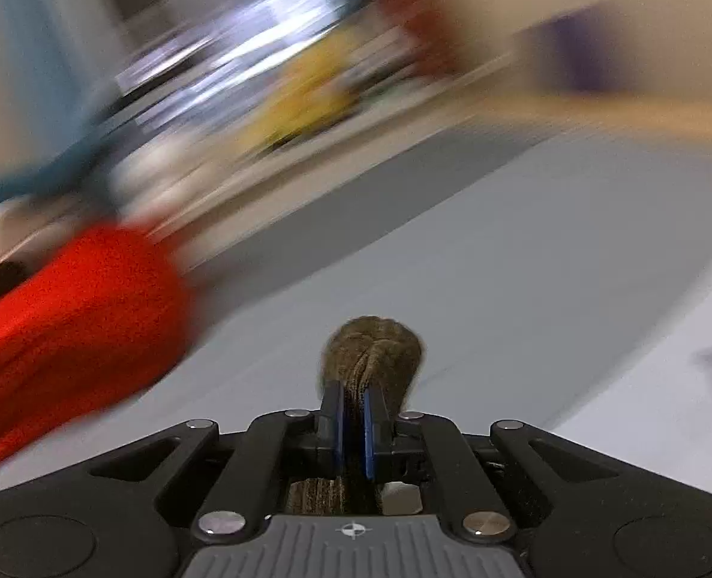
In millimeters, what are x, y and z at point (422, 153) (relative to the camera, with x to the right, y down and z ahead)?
(174, -356, 1134)

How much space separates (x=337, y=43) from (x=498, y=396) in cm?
122.7

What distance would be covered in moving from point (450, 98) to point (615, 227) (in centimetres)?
86.4

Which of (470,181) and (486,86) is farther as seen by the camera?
(486,86)

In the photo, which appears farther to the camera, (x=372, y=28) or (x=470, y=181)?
(x=372, y=28)

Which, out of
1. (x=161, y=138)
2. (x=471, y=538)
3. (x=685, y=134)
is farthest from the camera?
(x=161, y=138)

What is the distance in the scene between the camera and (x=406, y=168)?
1.06 metres

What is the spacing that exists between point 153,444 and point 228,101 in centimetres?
205.0

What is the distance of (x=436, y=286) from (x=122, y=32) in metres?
1.96

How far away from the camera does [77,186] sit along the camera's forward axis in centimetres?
70.2

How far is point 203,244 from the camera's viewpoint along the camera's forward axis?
1.16 meters

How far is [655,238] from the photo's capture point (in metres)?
0.43

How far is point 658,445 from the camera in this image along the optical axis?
0.822 ft

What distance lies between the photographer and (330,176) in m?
1.20

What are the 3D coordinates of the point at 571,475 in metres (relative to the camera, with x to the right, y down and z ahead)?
(0.040, 0.035, 0.072)

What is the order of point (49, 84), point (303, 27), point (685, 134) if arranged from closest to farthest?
point (685, 134), point (49, 84), point (303, 27)

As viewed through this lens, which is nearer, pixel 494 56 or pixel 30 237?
pixel 30 237

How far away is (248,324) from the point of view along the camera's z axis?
0.70 m

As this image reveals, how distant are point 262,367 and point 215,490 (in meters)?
0.52

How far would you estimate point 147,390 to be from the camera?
65.5cm

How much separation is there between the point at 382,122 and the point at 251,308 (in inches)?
27.79

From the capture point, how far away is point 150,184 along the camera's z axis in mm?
1123

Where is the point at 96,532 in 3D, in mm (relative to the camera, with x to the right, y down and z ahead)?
(-37, 35, 49)
